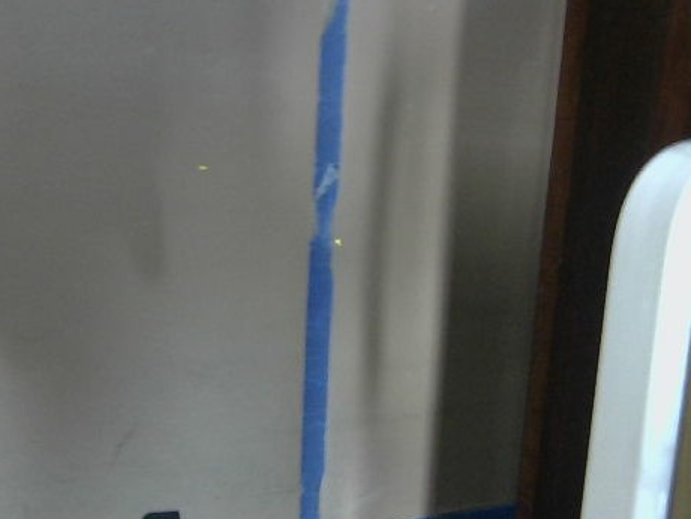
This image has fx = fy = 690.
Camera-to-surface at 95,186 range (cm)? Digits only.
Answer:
22.2
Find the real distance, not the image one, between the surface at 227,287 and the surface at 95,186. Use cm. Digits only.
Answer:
5.5
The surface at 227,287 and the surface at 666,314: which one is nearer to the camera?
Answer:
surface at 666,314
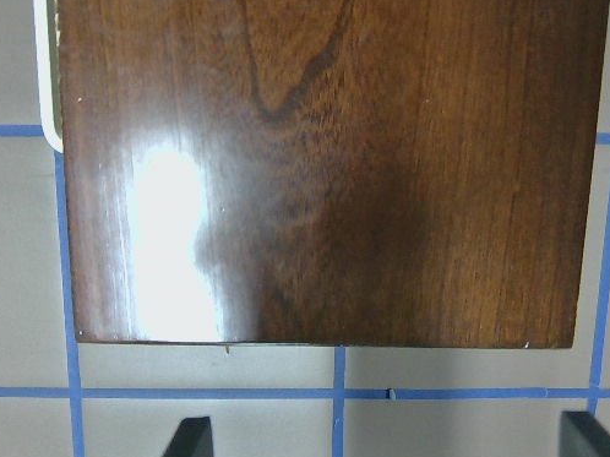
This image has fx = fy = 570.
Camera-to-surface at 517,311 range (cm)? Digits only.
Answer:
29.1
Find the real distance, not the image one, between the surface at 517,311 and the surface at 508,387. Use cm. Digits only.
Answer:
27.3
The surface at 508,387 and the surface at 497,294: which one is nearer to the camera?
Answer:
surface at 497,294
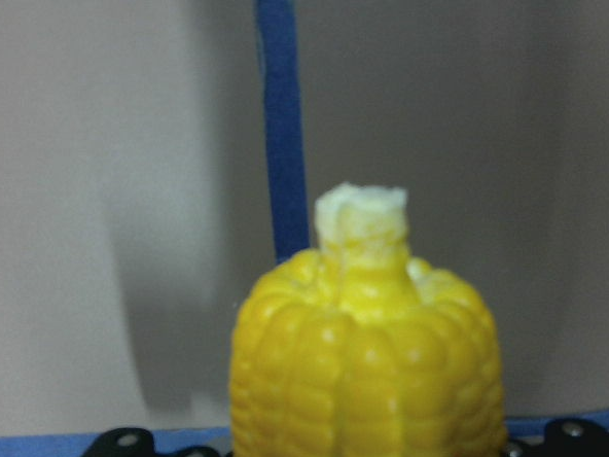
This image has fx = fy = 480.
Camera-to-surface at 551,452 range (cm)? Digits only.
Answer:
10.2
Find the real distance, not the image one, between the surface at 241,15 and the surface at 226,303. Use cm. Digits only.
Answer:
7.9
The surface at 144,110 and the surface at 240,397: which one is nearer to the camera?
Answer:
surface at 240,397
